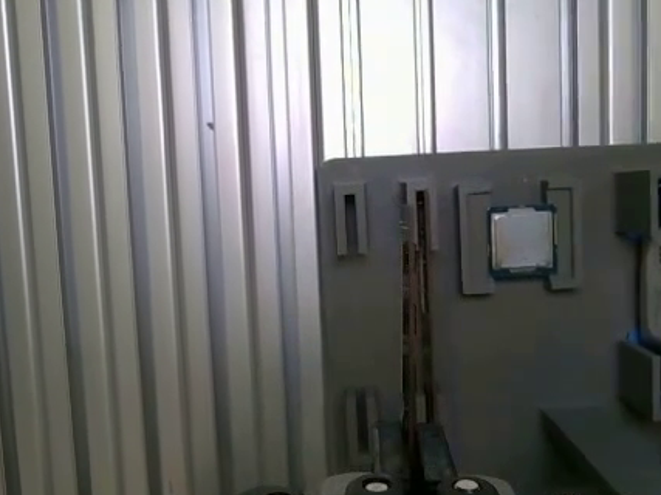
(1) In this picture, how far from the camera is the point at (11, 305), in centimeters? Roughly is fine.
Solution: About 34 cm.
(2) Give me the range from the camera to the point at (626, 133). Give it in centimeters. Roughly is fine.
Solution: I'd estimate 32 cm.
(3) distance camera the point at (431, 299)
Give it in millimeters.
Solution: 320 mm.
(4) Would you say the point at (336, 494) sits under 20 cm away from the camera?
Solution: Yes.
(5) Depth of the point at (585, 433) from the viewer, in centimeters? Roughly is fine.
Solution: Roughly 30 cm from the viewpoint.
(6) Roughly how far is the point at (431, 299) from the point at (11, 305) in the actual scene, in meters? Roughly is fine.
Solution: Roughly 0.23 m.
